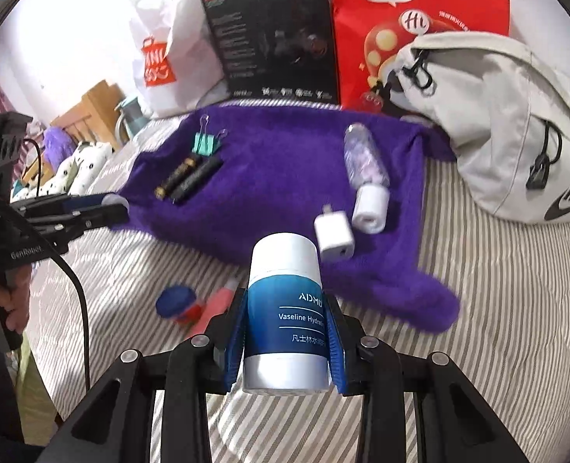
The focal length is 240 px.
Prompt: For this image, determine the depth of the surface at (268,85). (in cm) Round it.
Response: About 36cm.

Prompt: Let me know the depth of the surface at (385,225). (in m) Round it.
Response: It's 0.19m away.

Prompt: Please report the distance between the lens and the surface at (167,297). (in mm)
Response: I'd estimate 168mm.

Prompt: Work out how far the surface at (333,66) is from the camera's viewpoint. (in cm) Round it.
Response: Around 28cm.

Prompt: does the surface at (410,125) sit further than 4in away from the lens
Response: Yes

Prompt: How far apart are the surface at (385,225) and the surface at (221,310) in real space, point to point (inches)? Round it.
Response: Estimated: 6in.

